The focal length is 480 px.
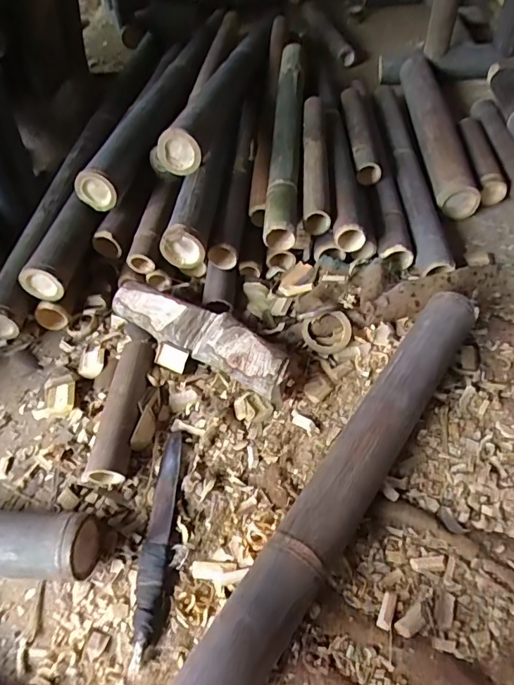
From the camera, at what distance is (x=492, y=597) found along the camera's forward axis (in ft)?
1.742

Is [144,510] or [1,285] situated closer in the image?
[144,510]

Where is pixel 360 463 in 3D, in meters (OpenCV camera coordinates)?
(0.123, 0.144, 0.565)

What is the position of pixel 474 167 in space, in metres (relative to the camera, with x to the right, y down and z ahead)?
(0.428, -0.345, 0.935)

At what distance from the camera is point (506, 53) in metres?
1.395

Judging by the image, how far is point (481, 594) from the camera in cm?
53.4

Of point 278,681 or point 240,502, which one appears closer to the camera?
point 278,681

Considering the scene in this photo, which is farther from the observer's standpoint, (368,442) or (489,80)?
(489,80)

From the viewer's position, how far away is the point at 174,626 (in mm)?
539

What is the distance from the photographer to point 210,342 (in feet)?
2.330

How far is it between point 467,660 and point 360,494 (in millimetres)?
196

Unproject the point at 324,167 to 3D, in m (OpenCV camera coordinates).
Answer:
(0.122, -0.315, 0.853)

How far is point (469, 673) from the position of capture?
490mm

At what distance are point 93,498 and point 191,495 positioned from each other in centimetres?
13.4

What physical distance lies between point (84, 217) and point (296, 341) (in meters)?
0.435

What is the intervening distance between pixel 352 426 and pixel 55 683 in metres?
0.442

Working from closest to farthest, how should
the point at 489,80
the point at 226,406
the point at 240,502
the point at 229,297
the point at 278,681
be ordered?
the point at 278,681 < the point at 240,502 < the point at 226,406 < the point at 229,297 < the point at 489,80

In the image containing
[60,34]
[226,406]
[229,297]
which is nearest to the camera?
[226,406]

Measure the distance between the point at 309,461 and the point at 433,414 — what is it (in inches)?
7.35

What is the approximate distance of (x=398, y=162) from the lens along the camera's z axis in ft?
3.177

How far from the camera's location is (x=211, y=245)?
2.656 feet

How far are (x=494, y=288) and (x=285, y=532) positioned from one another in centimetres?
55.0

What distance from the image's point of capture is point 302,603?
492 mm
